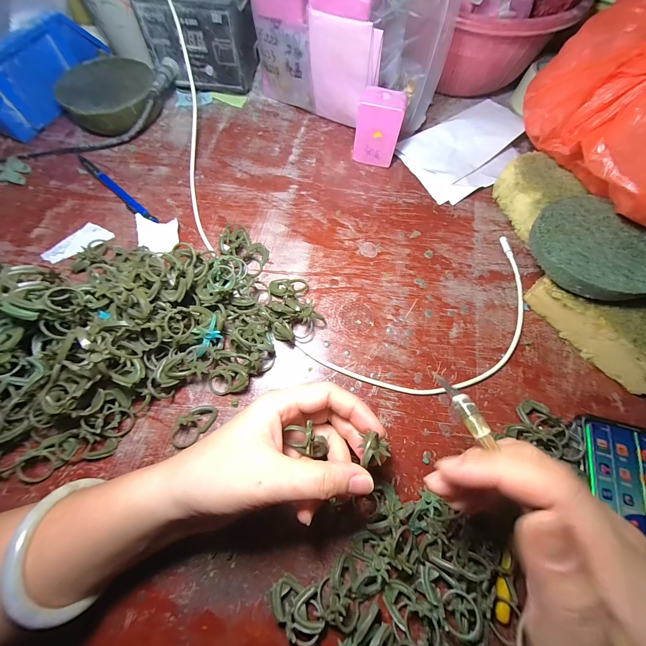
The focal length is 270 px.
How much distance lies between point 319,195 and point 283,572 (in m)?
0.359

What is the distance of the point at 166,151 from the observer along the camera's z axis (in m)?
0.344

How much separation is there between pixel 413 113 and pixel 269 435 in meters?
0.406

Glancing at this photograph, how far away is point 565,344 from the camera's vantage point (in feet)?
0.897

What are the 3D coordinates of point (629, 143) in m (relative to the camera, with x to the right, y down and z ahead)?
(0.228, -0.134, 0.202)

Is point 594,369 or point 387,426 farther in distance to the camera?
point 594,369

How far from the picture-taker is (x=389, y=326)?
27.2 cm

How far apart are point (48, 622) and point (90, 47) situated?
58.1 centimetres

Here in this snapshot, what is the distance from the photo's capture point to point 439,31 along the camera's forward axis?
0.898 ft

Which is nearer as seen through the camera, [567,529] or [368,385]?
[567,529]

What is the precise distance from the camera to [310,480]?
15.3cm

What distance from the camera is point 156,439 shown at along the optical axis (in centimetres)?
22.7

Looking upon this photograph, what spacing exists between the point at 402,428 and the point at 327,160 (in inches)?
12.85

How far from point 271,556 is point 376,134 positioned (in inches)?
16.41

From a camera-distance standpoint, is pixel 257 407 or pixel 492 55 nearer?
pixel 257 407

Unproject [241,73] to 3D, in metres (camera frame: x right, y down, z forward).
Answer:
(-0.105, -0.322, 0.352)

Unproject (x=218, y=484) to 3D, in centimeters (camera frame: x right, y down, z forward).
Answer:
(-5.6, 8.7, 14.7)

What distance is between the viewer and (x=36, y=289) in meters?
0.202

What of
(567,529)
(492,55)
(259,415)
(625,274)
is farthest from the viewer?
(492,55)

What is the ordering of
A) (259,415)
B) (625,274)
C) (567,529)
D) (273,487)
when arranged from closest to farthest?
(567,529), (273,487), (259,415), (625,274)

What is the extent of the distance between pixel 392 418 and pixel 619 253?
0.242m

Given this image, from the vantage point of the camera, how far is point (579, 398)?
25.5 cm

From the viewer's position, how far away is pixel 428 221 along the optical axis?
1.059ft
